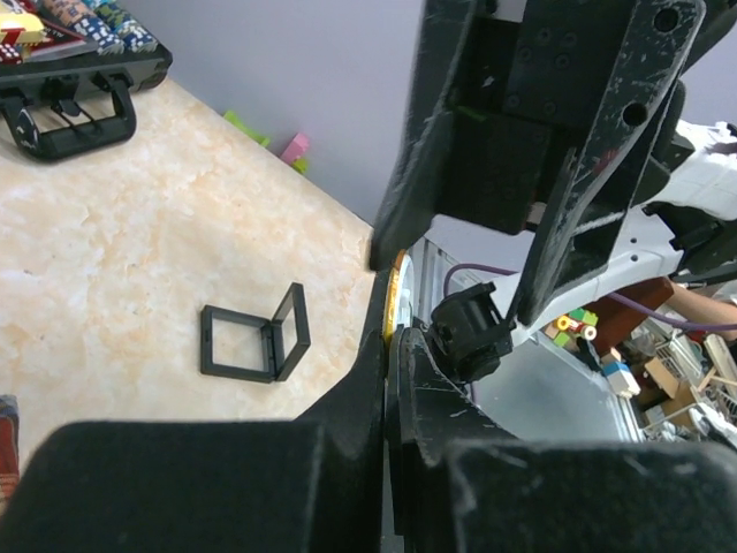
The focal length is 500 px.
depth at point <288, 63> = 71.2 cm.
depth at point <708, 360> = 307.5 cm.
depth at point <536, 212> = 20.9 cm.
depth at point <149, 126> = 59.7 cm.
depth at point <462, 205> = 22.0 cm.
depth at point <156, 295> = 46.3 cm.
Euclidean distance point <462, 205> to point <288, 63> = 58.3 cm.
